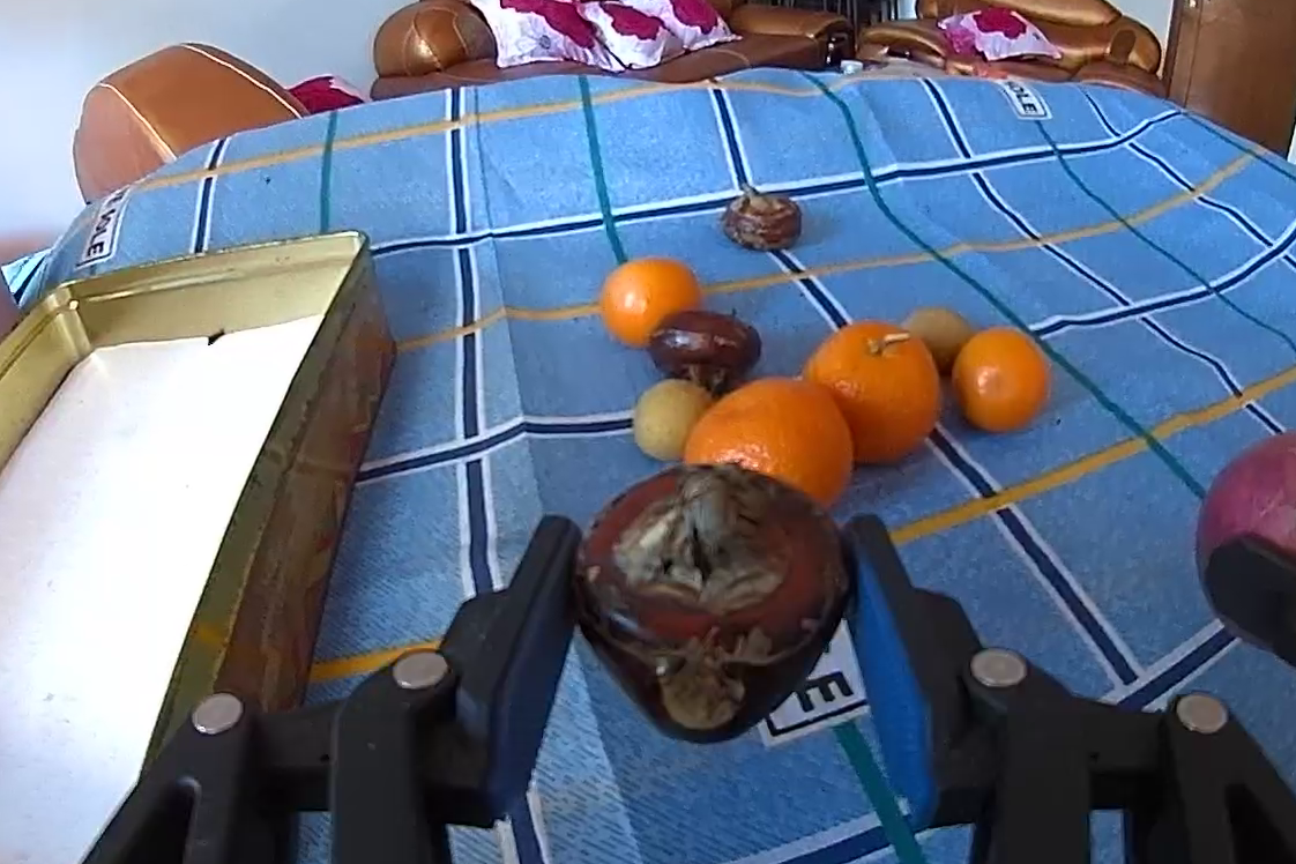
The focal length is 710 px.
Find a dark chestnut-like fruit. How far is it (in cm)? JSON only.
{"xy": [714, 580], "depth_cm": 9.6}
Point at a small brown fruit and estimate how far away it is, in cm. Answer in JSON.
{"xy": [765, 221], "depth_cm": 34.5}
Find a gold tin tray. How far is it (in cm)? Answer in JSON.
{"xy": [258, 596], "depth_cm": 13.5}
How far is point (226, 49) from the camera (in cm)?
181.8
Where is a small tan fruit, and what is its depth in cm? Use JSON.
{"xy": [669, 408], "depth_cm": 22.1}
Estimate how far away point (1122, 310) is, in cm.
30.9
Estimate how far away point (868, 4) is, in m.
3.62
